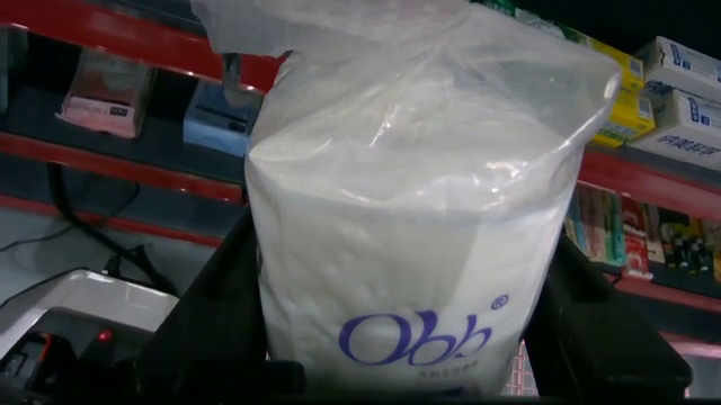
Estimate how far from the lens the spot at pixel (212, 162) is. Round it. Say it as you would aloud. Seventy-one centimetres
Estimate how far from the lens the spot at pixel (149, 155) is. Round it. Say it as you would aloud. Sixty-nine centimetres
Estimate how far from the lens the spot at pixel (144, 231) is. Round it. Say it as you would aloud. One hundred five centimetres
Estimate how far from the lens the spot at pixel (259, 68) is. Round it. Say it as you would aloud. Thirty-two centimetres
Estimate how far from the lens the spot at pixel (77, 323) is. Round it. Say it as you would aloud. Eighty-three centimetres
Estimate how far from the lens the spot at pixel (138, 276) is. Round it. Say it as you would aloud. One hundred five centimetres
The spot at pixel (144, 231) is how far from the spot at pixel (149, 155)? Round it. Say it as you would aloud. Forty-six centimetres
